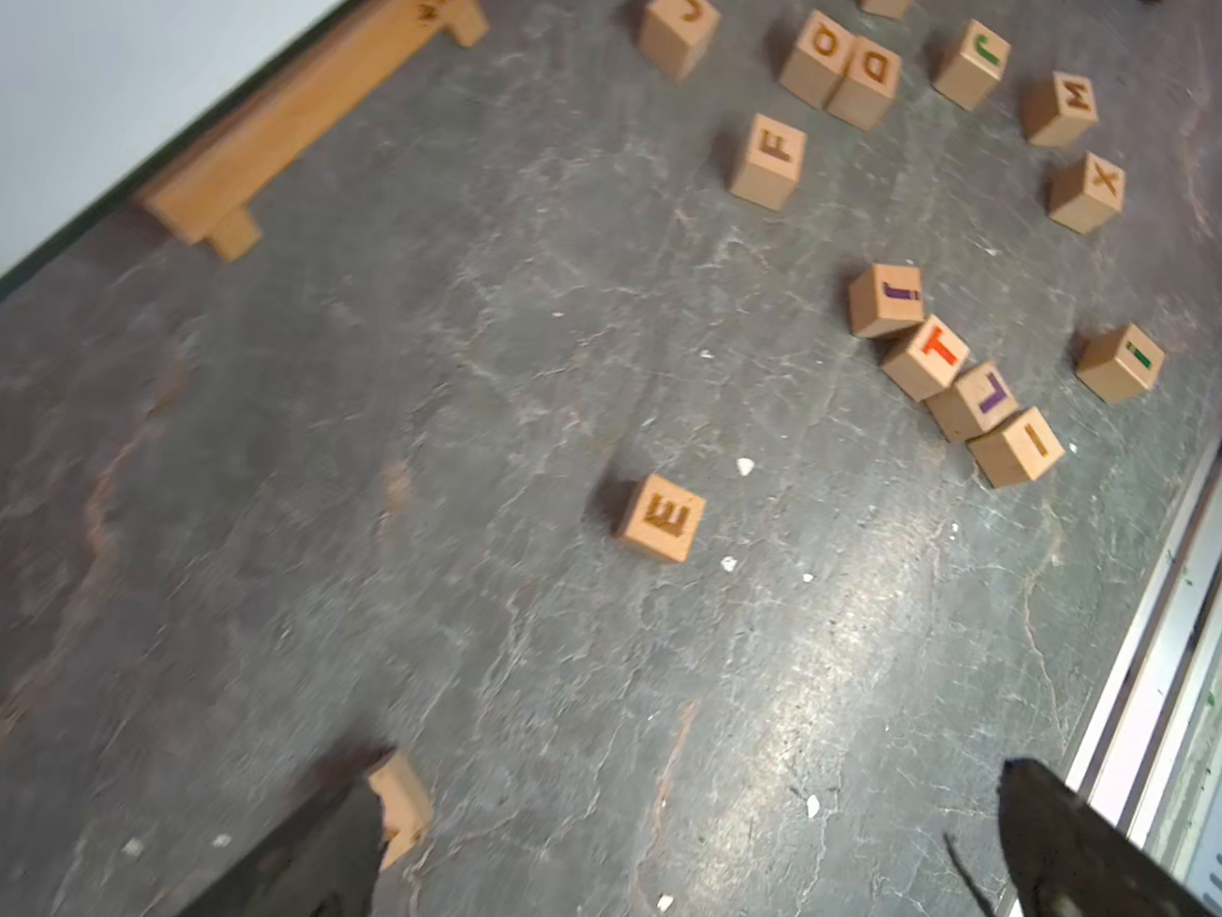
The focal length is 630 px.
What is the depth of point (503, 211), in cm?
32.4
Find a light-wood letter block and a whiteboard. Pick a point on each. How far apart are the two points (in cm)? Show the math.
Light-wood letter block: at (662, 522), depth: about 28.5 cm
Whiteboard: at (31, 22), depth: about 19.5 cm
Gap across the image: about 24.7 cm
Depth gap = 28.5 - 19.5 = 9.0 cm
Distance = sqrt(gap across the image^2 + depth gap^2) = sqrt(24.7^2 + 9.0^2) = 26.3 cm
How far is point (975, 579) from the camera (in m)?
0.355
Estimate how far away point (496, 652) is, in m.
0.284
